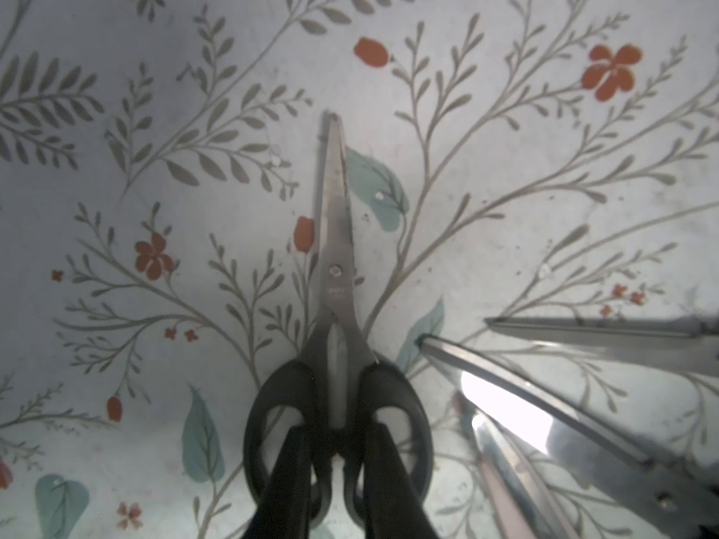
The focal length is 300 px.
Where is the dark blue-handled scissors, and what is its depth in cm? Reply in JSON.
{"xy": [338, 401], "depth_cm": 9.5}
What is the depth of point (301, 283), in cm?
9.1
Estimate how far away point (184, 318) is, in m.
0.095
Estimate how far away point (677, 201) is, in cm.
8.3
